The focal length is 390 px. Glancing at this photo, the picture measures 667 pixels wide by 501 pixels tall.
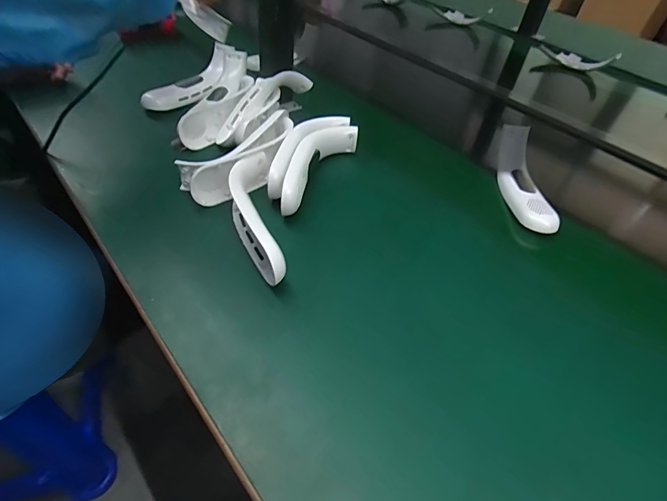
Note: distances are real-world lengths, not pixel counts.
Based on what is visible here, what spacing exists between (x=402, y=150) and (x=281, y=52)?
261 millimetres

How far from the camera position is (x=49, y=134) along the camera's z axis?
52.9cm

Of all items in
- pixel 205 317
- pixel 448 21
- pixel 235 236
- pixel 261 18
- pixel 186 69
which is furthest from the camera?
pixel 448 21

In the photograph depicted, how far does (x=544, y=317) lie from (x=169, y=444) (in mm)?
738

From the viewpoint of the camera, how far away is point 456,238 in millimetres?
551

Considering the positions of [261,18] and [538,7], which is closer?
[261,18]

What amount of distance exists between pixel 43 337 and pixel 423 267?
1.746 feet

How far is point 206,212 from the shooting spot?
49.2 cm

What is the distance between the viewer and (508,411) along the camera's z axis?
52.1 centimetres

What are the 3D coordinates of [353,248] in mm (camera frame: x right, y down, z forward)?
(26, -3, 502)

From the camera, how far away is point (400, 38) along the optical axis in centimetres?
135.5

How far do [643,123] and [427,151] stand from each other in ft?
4.637

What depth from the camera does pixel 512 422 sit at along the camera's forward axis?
517 mm

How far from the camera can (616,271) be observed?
0.520 metres

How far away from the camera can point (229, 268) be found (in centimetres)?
43.4

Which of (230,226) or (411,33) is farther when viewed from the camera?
(411,33)

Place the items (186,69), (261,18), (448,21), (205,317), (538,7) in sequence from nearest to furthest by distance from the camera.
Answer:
1. (205,317)
2. (261,18)
3. (186,69)
4. (538,7)
5. (448,21)

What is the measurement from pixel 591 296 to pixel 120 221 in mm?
650

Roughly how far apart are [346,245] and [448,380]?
234mm

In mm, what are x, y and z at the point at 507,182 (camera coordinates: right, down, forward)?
(258, -100, 581)

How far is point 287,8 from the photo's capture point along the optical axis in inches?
24.03

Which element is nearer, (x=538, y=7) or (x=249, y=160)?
(x=249, y=160)

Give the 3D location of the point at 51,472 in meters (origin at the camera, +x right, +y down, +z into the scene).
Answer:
(-0.554, 0.436, 0.772)
